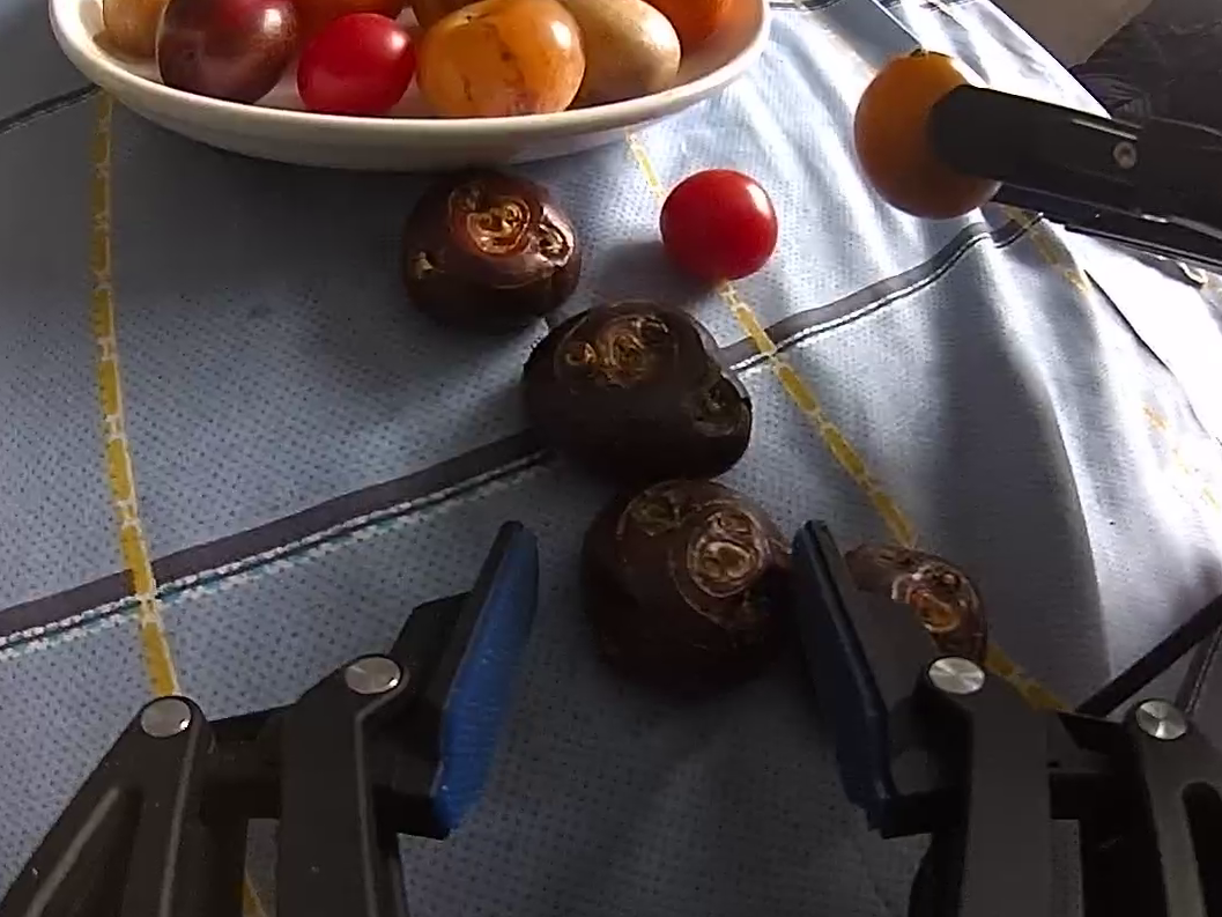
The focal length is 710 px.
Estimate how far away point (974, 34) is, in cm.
38.4
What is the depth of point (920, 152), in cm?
13.9
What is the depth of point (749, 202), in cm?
18.0
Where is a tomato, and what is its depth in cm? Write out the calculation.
Pixel: (719, 228)
Opposite edges: (660, 224), (777, 224)
Apparent span = 777 − 660 = 117 px
Real span ≈ 3.1 cm
Distance from the camera = focal length × real span ÷ apparent span = 710 × 3.1 ÷ 117 = 18.8 cm
